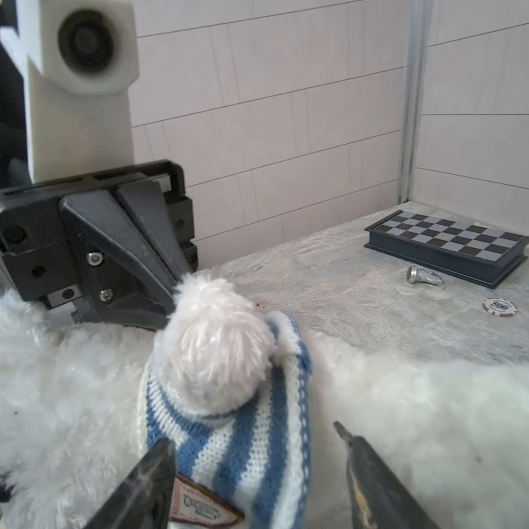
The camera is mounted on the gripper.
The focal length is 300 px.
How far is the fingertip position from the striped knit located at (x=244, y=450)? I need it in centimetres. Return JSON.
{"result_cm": 0.7}
